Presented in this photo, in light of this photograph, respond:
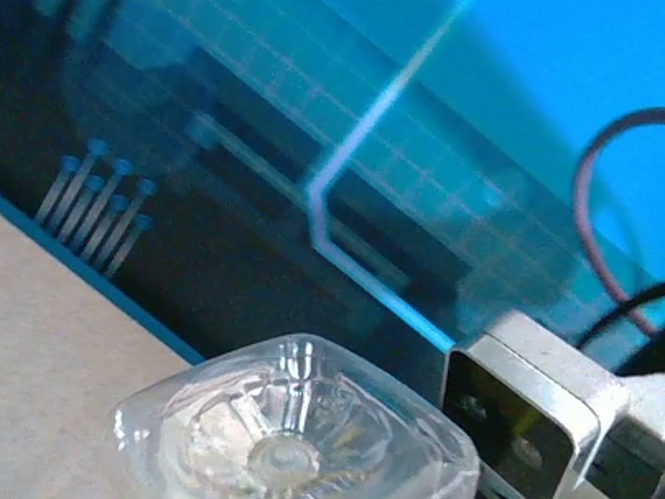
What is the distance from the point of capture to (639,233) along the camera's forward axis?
662mm

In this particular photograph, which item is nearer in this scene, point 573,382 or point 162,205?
point 573,382

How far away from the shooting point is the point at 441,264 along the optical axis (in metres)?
0.705

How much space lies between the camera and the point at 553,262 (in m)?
0.686

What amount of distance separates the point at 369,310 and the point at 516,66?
11.48 inches

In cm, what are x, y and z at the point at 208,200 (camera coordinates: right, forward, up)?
(-14.2, 72.8, 5.6)

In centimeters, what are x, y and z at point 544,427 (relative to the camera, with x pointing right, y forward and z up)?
(5.3, 16.2, -4.5)

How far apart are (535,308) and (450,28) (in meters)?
0.300

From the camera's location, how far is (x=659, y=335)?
238 mm

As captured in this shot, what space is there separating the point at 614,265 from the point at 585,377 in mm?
558

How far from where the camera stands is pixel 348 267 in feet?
2.376

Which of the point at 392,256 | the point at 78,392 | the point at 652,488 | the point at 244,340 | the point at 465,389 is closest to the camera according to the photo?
the point at 652,488

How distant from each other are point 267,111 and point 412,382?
0.349 metres

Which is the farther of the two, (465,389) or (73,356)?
(73,356)

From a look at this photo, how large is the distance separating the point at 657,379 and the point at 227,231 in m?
0.603

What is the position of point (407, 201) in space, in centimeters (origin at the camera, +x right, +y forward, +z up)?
(7.7, 69.2, 4.9)

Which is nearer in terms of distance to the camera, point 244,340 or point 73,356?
point 73,356

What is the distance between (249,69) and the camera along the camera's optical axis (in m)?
0.677

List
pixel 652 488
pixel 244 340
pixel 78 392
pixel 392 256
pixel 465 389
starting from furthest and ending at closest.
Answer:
pixel 244 340, pixel 392 256, pixel 78 392, pixel 465 389, pixel 652 488

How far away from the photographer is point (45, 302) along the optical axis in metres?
0.668

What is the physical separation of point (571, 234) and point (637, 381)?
530mm

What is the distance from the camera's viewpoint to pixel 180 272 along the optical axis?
30.01 inches

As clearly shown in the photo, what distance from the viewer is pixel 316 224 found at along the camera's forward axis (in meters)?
0.715
